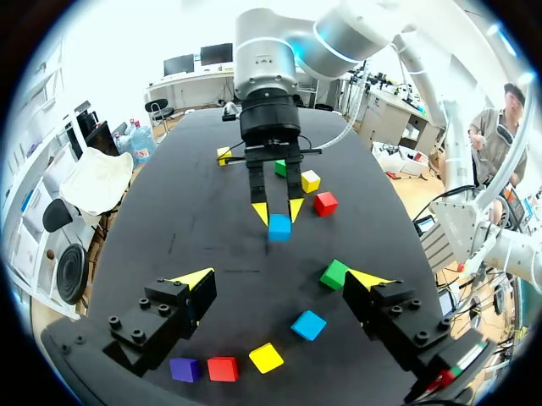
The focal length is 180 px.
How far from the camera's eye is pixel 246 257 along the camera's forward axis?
0.868 feet

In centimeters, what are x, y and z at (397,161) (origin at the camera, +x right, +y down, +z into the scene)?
(133.2, -50.7, 164.7)

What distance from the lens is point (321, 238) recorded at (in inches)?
11.67

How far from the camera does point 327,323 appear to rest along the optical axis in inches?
8.09

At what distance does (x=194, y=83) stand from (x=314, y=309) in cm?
346.6

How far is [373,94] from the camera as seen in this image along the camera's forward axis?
1.541 metres

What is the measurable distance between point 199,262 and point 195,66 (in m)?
3.120

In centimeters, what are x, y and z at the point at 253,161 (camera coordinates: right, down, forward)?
(-3.5, -6.2, 23.4)

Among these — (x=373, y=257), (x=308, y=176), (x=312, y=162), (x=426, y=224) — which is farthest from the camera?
(x=426, y=224)

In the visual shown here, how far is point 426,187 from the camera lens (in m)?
1.720

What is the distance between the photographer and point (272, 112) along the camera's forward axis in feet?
0.542

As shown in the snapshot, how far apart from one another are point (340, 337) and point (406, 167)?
218.2cm

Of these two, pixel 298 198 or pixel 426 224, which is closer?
pixel 298 198

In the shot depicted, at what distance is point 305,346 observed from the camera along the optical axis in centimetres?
18.3

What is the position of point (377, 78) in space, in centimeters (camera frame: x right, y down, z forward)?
(115.9, -152.6, 146.0)

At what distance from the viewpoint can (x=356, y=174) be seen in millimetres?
420

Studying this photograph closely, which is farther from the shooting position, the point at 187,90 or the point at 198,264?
the point at 187,90

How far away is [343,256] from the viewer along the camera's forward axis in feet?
0.905

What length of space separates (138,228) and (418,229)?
3.956 feet

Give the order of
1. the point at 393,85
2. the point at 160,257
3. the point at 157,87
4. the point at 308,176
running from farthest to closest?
the point at 157,87 > the point at 393,85 > the point at 308,176 > the point at 160,257

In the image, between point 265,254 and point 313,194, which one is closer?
point 265,254

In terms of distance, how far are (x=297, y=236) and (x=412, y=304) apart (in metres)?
0.245

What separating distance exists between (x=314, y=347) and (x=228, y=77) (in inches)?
130.21
